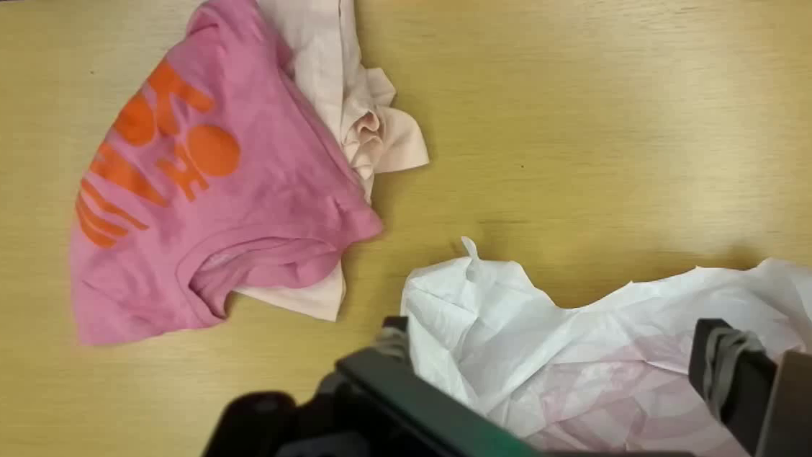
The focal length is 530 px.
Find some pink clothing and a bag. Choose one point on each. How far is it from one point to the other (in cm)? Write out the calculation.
Pink clothing: pixel (278, 165), depth ~ 36.4 cm
Bag: pixel (486, 325), depth ~ 44.0 cm
Offset across the image ~ 19.0 cm
Depth offset = 44.0 - 36.4 = 7.6 cm
Distance = sqrt(offset across the image**2 + depth offset**2) = sqrt(19.0**2 + 7.6**2) = 20.5 cm
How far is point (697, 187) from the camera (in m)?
0.422
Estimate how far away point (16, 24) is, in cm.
41.5
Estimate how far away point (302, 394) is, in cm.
48.1
